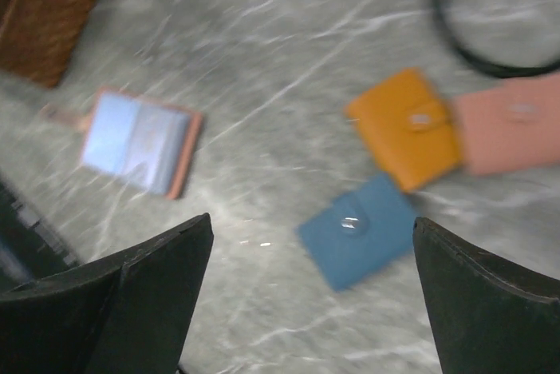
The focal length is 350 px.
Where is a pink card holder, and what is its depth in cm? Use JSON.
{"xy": [530, 122], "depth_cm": 29.5}
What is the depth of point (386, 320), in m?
0.338
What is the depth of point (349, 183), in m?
0.355
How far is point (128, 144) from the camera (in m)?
0.413
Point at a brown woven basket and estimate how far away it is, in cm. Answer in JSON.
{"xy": [32, 20], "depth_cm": 40.1}
